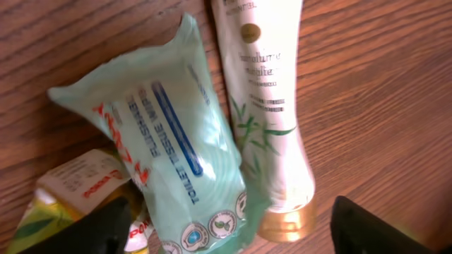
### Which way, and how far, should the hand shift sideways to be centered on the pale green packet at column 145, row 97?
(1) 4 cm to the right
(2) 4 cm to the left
(2)

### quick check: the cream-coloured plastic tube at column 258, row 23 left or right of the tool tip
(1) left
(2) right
(2)

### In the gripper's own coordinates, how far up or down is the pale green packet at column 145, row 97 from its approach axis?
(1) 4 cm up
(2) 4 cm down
(1)

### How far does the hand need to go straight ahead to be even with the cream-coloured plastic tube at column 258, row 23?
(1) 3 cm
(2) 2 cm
(1)

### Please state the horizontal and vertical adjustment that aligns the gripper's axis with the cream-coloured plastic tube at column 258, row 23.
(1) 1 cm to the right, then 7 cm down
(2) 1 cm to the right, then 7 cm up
(2)

